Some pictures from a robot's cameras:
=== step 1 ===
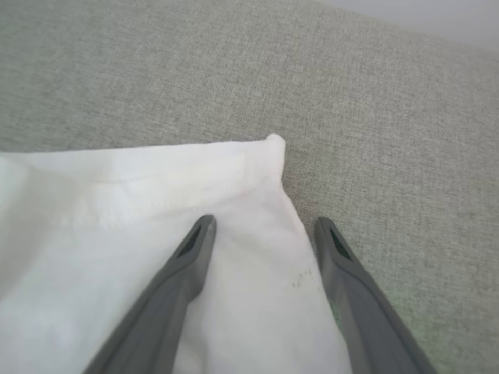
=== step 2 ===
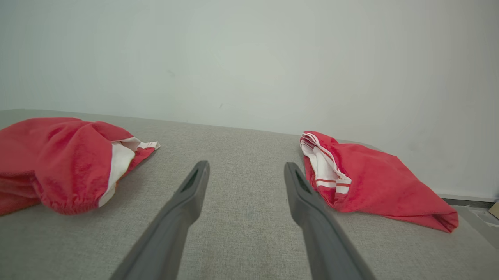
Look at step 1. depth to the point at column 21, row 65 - 13.3 centimeters
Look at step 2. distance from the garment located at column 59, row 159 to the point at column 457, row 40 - 93.3 centimeters
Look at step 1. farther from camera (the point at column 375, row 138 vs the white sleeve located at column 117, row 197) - the point at column 375, row 138
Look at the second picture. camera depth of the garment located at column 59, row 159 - 16.9 centimeters
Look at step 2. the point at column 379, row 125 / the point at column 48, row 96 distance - 119.6 centimeters
